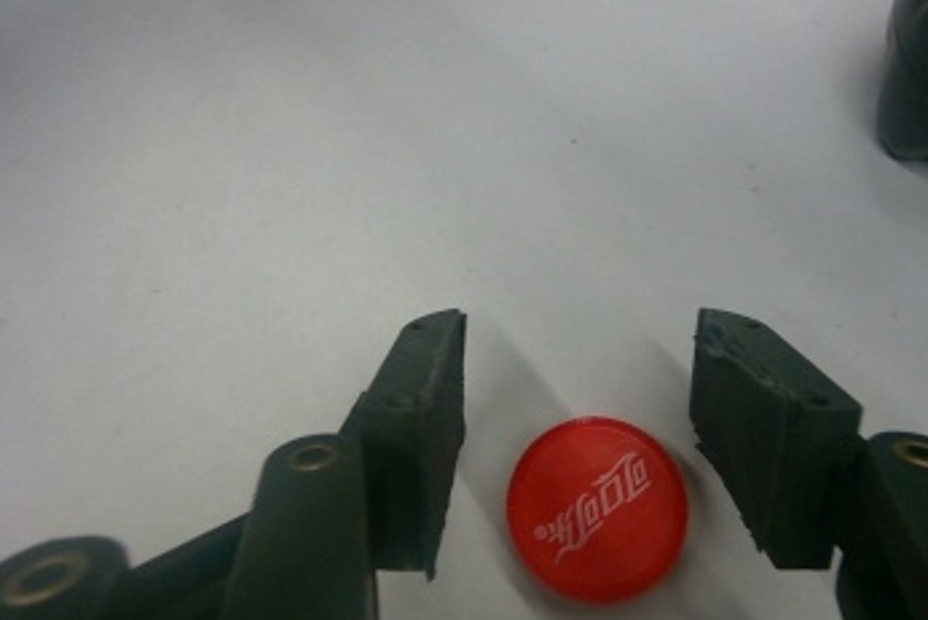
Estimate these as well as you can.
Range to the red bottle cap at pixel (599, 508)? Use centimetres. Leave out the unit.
9.7
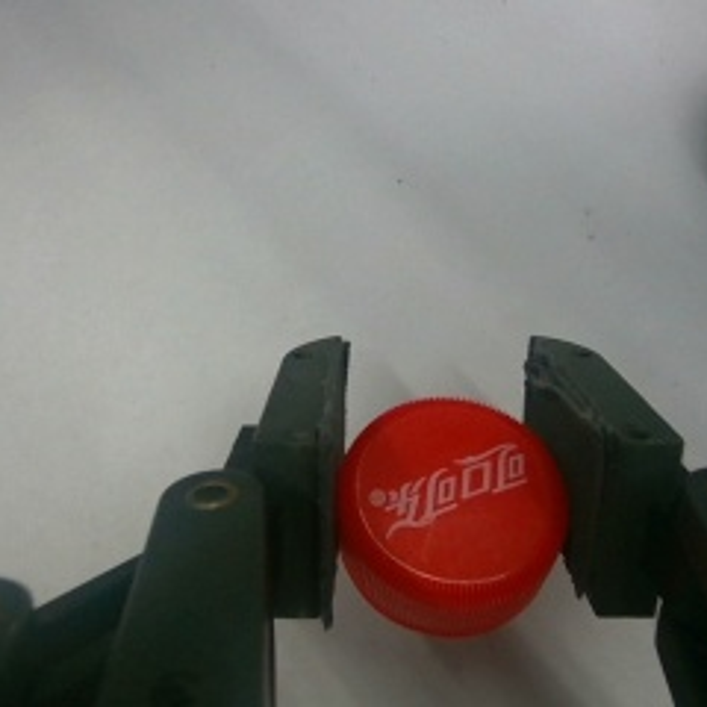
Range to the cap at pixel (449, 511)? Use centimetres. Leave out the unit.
7.9
